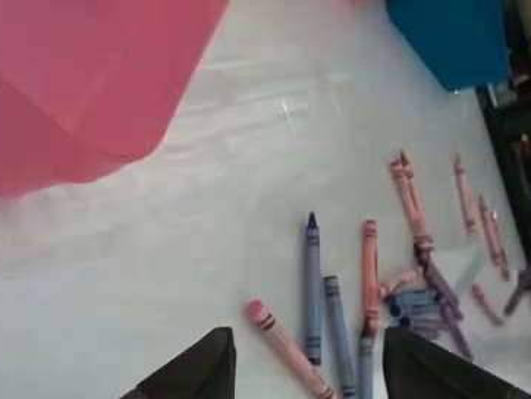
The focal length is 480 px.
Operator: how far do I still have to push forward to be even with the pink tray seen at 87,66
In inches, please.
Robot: about 4.5 inches
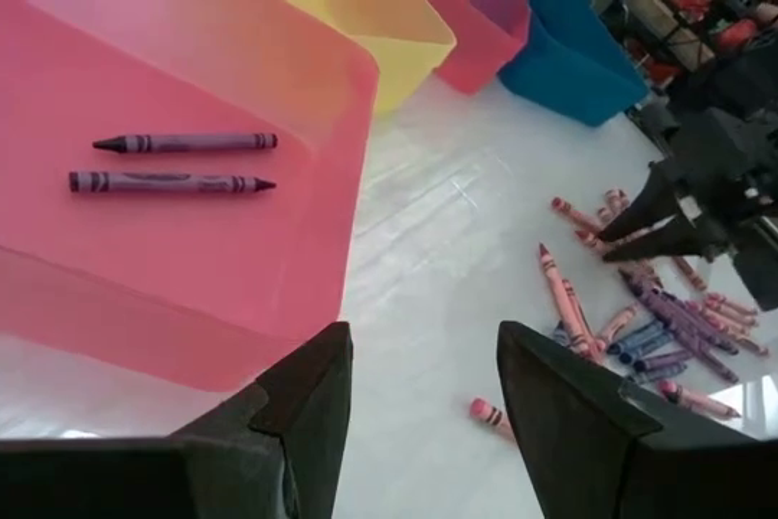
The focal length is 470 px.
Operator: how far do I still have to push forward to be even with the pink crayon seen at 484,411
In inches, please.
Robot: about 4.2 inches
